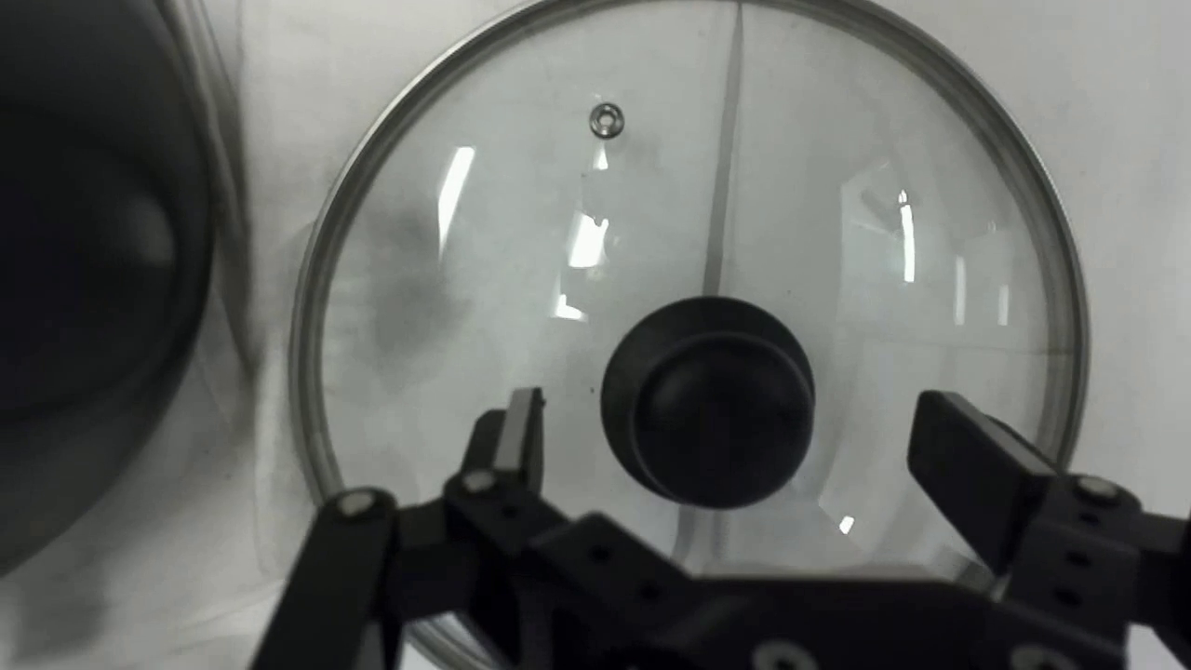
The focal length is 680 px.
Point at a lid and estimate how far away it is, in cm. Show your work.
Location: (643, 156)
Endpoints: (305, 267), (1082, 298)
Size in the image = √((1082 - 305)² + (298 - 267)²) = 778 px
Actual size ≈ 23.7 cm
Depth = focal length × actual size / size in the image = 680 × 23.7 / 778 = 20.7 cm
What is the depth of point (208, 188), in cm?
21.2
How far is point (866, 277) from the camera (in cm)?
21.4
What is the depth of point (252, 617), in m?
0.237
